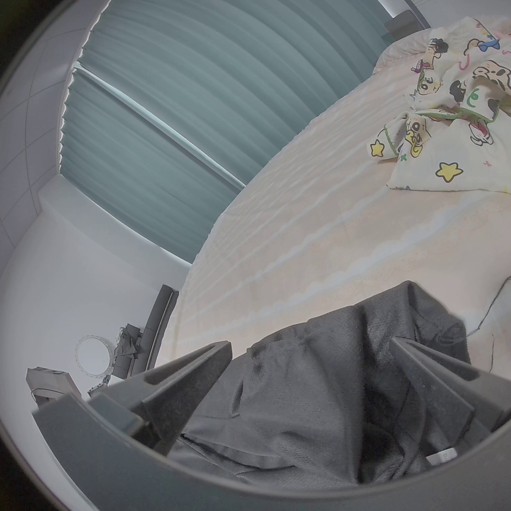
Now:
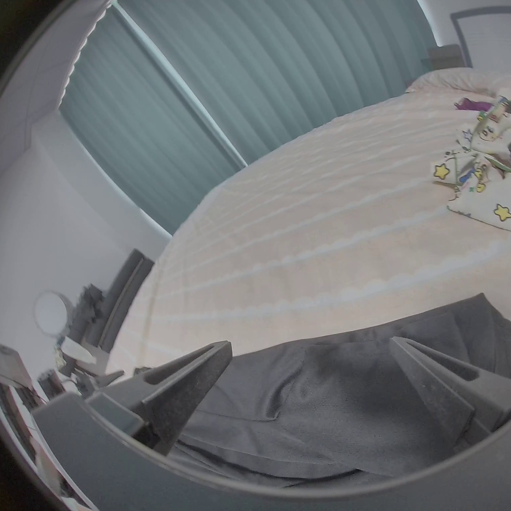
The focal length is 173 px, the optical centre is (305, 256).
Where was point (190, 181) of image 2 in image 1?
[200, 213]
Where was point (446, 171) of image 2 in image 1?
[381, 146]
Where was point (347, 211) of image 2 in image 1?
[303, 217]
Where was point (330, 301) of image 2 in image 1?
[280, 308]
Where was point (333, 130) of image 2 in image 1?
[307, 135]
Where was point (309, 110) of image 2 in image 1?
[288, 119]
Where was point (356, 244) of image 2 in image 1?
[304, 249]
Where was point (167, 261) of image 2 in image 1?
[187, 291]
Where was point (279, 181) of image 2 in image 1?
[262, 200]
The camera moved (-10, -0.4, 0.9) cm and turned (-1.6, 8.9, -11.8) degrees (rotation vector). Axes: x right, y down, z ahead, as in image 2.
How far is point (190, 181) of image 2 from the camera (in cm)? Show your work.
Match in image 1: (200, 213)
Lens distortion: too large to triangulate
Depth ≈ 143.9 cm
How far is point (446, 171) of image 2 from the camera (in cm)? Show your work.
Match in image 1: (381, 146)
Lens distortion: too large to triangulate
Depth ≈ 17.7 cm
